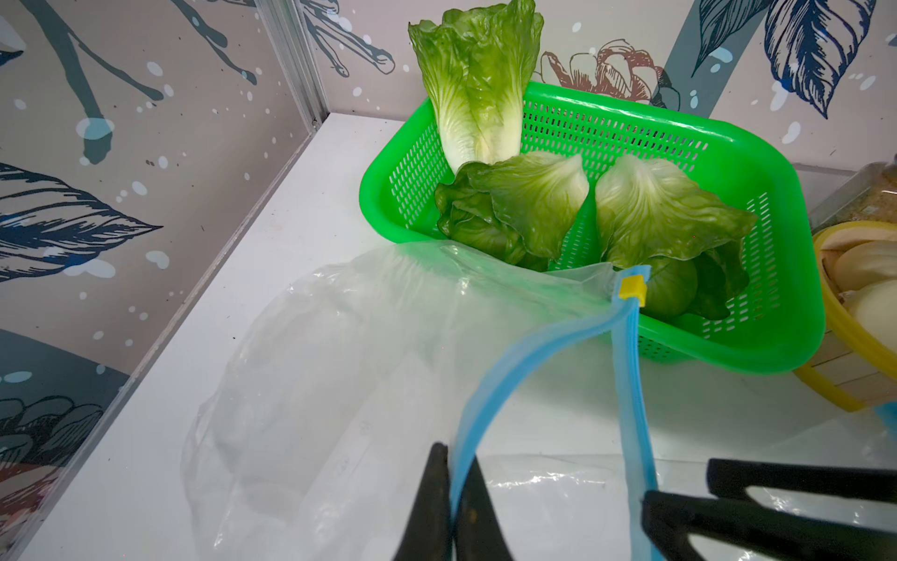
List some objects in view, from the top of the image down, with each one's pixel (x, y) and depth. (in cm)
green lettuce: [477, 66], 30.4 cm
green lettuce: [647, 209], 28.1 cm
green lettuce: [520, 210], 27.2 cm
green plastic basket: [777, 324], 23.2 cm

